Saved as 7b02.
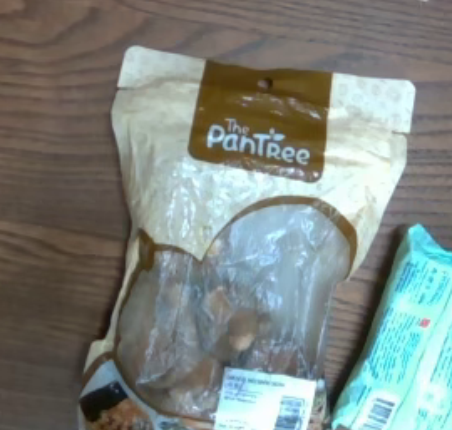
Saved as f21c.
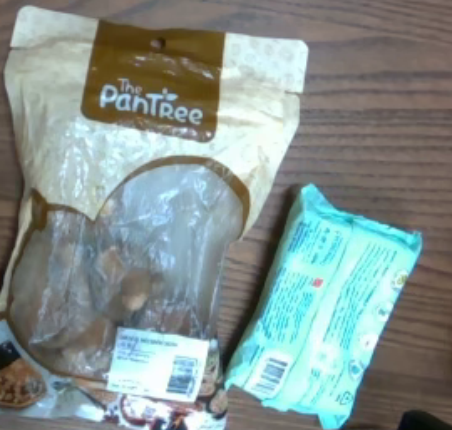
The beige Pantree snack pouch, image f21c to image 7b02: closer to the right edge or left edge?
right edge
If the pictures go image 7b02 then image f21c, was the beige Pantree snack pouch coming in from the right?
yes
